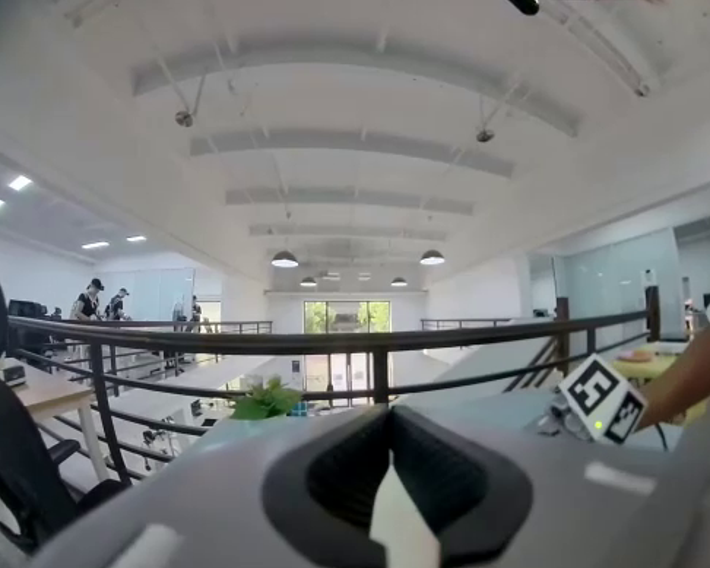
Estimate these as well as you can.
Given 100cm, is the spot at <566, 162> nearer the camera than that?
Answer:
no
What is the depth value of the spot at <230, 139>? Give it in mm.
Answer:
3082mm
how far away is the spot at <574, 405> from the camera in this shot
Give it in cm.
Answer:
14.8cm
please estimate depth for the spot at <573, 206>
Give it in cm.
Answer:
232.5cm
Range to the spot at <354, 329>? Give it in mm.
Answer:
6248mm
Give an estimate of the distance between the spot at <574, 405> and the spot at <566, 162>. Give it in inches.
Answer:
173.5in
